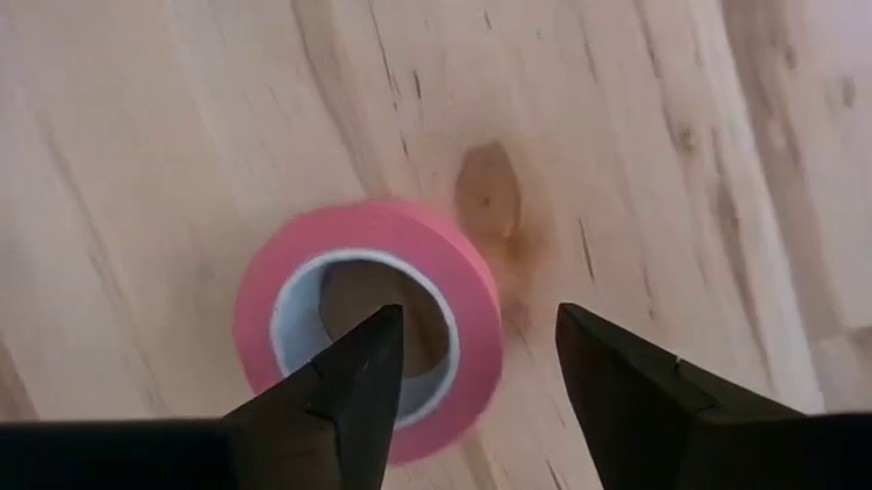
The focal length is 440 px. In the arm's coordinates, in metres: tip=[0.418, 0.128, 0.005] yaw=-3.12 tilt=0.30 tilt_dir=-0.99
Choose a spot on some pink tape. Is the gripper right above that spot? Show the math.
Pink tape: pixel (473, 320)
Where the gripper would land: (483, 321)
Offset right in the image ≈ -0.002 m
Offset up in the image ≈ 0.003 m
Image right, in the arm's axes = (cos(yaw), sin(yaw)) = (cos(-3.12), sin(-3.12)) = (-1.000, -0.022)
Image up, in the arm's axes = (-sin(yaw), cos(yaw)) = (0.022, -1.000)
Move = offset right * image right + offset up * image up = -0.002 * (-1.000, -0.022) + 0.003 * (0.022, -1.000) = (0.002, -0.003) m
Goal = tip + move = (0.418, 0.128) + (0.002, -0.003) = (0.420, 0.125) m
Length of the move = sqrt(0.002^2 + (-0.003)^2) = 0.004 m
Lined up (within 0.02 m)? 0.004 < 0.02, so yes
